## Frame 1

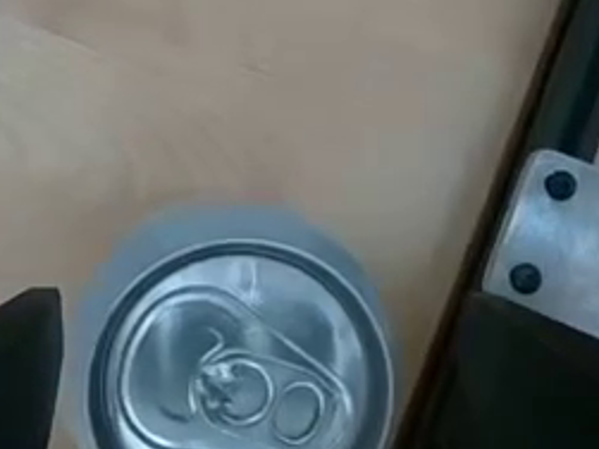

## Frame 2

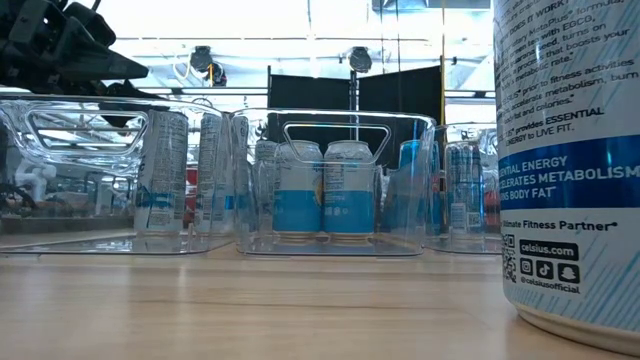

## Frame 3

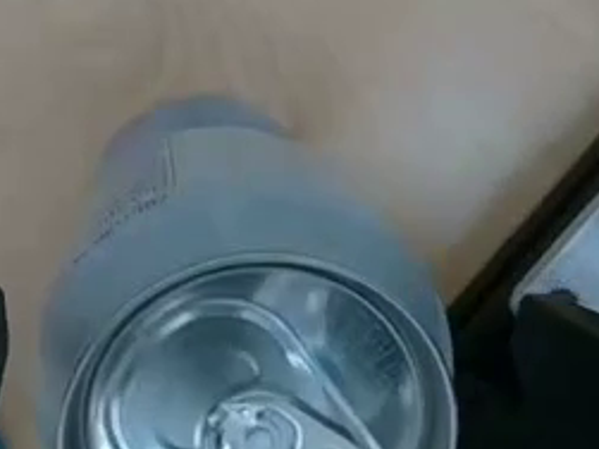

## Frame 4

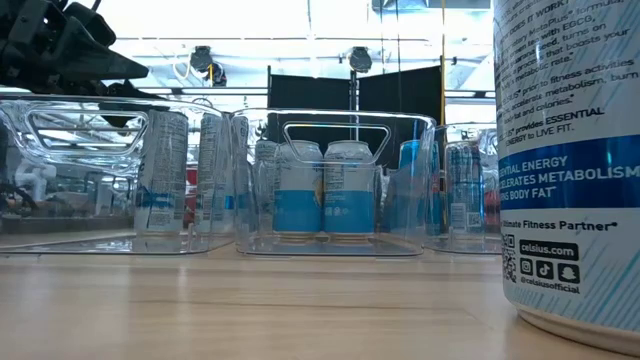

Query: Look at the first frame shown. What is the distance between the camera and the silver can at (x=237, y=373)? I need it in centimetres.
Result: 13.7 cm
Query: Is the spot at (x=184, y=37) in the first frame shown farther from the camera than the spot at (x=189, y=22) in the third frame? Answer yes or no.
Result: Yes
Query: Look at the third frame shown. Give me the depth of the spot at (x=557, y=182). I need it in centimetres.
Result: 24.2 cm
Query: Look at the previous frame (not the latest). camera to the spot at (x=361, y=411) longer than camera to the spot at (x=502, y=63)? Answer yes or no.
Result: No
